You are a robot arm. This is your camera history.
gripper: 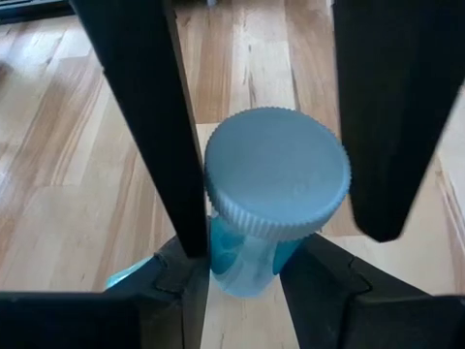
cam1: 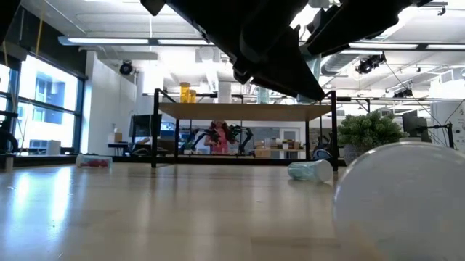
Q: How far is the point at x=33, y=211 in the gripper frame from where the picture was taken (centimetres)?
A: 24.3 cm
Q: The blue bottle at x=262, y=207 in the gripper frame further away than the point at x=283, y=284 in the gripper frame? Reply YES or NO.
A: NO
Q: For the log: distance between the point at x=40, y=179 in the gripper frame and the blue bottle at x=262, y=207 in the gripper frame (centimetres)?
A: 26.1 cm
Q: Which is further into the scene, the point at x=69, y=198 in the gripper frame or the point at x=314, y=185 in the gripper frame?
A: the point at x=69, y=198 in the gripper frame
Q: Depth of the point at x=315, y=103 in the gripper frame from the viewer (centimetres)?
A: 26.4 cm
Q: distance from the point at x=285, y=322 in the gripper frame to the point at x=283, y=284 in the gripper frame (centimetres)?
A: 9.8 cm
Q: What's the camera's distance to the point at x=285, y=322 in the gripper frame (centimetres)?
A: 17.9 cm
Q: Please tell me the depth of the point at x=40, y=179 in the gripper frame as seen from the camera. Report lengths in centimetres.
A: 25.9 cm
